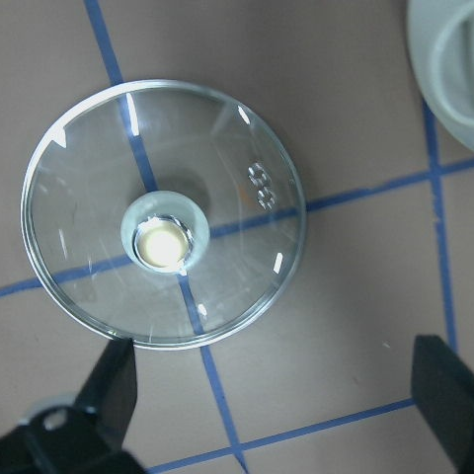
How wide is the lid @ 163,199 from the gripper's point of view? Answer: Around 24.0 cm, I'd say.
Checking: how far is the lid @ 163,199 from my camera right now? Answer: It's 35.3 cm away.
